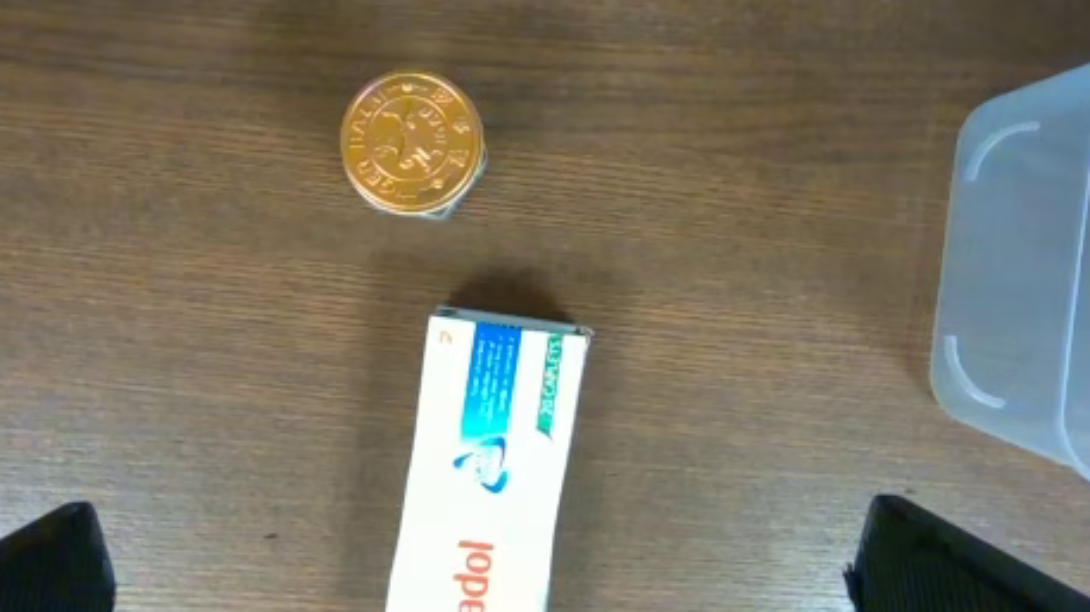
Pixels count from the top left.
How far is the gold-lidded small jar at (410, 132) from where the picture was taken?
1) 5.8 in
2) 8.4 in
2
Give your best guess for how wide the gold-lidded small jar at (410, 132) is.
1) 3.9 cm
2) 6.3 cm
1
